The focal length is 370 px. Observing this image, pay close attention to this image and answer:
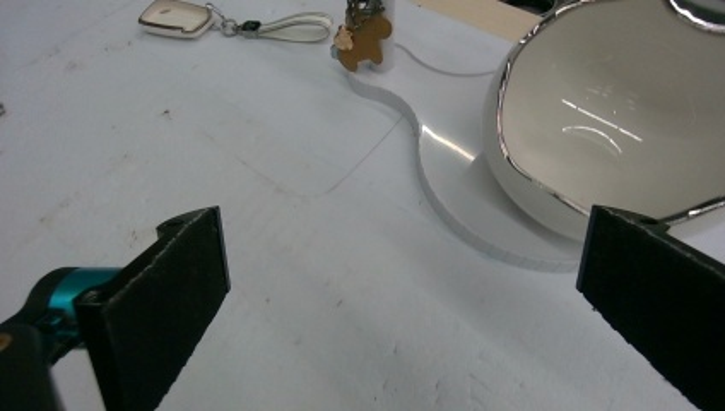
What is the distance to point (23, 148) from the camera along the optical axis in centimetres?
30.0

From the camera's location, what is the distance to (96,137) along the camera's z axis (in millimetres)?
302

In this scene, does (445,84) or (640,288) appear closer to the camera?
(640,288)

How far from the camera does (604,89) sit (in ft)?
0.738

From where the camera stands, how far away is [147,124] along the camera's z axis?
1.008ft

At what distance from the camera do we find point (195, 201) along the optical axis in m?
0.266

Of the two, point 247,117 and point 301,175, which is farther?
point 247,117

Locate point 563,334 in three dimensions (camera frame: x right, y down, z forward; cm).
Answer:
(11.5, 7.4, 21.2)

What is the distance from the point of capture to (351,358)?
210mm

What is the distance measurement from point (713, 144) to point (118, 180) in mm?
372

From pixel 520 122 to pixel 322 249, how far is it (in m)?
0.155

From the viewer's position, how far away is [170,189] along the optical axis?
0.896 ft

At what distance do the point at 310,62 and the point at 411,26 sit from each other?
105mm

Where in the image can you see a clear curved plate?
(477,206)

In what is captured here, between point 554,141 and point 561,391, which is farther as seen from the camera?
point 554,141

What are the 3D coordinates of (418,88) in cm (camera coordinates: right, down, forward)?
(4.5, -9.3, 29.6)

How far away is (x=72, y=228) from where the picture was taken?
0.851 feet

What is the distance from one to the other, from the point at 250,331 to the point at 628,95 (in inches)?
10.34

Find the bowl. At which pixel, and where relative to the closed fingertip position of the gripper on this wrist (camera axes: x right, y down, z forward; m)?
(599, 110), offset (0.141, -0.066, 0.121)
